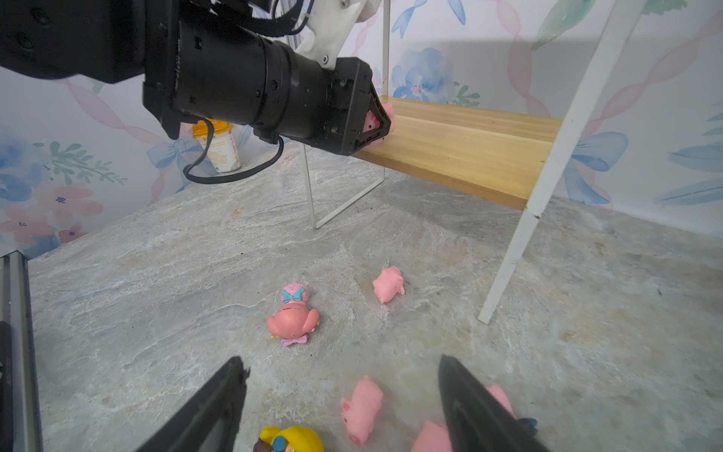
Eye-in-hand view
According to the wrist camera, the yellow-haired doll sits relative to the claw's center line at 14.6 centimetres down.
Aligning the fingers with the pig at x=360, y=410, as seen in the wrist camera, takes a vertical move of 14.0 centimetres down.
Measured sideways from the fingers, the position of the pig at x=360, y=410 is 1.1 centimetres right.
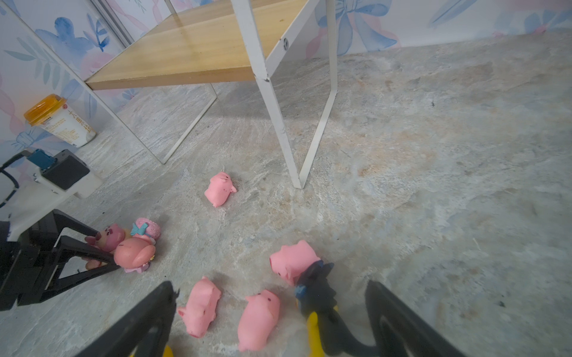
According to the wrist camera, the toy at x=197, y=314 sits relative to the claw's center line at 10.6 centimetres down.
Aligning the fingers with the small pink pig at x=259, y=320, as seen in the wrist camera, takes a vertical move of 9.5 centimetres down.
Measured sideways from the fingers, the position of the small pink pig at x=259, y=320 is 1.3 centimetres left.
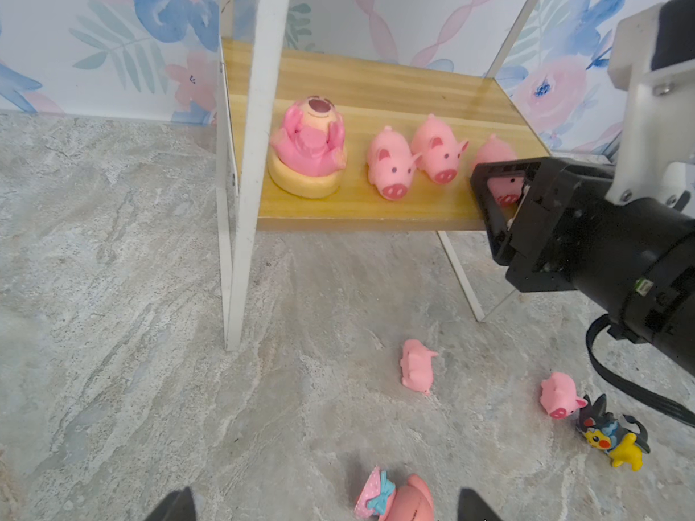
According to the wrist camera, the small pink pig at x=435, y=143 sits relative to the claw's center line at 5.1 centimetres up.
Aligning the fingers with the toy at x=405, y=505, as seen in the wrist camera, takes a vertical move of 17.3 centimetres down.
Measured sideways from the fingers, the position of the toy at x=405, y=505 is 6.0 centimetres right.
